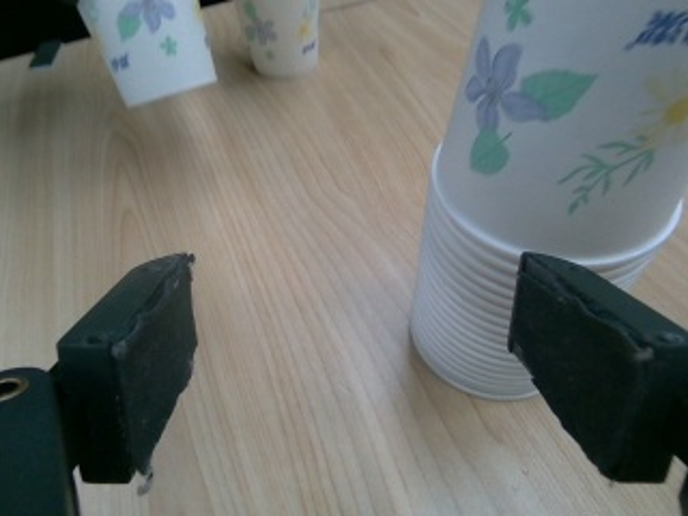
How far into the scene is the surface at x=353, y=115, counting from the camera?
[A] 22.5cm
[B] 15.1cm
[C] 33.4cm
C

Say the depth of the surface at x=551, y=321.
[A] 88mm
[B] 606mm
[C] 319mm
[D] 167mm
A

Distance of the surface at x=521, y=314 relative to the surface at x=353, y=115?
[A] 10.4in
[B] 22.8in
A

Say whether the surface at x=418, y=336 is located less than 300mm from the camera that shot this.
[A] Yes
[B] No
A

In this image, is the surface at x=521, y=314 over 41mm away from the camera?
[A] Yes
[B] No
A

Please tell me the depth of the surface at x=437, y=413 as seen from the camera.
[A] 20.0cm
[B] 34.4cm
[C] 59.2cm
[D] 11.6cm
A

